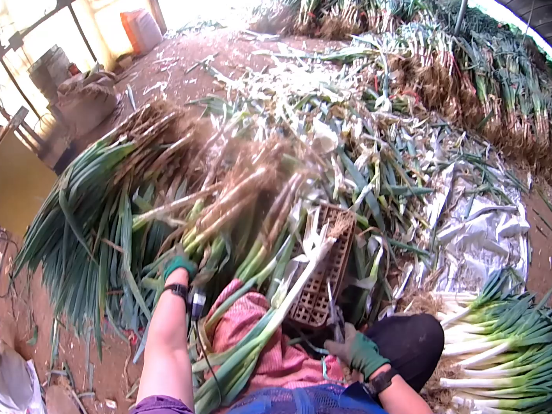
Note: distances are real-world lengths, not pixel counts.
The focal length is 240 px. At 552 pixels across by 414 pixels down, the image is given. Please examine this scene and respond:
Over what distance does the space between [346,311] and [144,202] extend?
81.9 cm

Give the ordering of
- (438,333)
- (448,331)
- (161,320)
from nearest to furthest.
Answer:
(161,320) < (438,333) < (448,331)

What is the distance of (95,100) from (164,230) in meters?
1.414

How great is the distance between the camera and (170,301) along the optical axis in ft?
1.342

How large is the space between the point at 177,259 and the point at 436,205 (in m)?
1.121

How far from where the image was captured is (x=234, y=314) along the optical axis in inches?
21.22

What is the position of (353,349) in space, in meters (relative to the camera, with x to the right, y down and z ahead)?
(0.169, 0.301, 0.427)

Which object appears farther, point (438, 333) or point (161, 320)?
point (438, 333)

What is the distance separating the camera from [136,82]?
1.693 m

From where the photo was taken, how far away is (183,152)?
88.5cm

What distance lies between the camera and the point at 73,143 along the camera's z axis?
1.385 metres

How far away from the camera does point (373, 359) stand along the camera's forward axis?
0.396m

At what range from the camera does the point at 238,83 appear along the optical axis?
1.445 metres

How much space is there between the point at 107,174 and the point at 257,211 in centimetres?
55.0

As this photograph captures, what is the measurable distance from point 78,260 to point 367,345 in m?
0.933

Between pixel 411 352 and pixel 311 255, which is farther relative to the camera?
pixel 311 255

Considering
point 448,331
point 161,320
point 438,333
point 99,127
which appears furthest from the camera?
point 99,127

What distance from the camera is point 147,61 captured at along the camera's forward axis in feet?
6.087

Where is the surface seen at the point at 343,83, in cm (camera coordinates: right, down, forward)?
(42.8, -78.2, 133.6)

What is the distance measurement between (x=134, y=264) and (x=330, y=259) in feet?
2.124

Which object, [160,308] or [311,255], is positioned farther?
[311,255]

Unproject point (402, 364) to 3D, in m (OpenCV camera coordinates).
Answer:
(0.274, 0.327, 0.374)

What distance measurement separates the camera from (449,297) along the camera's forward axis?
77.2 cm
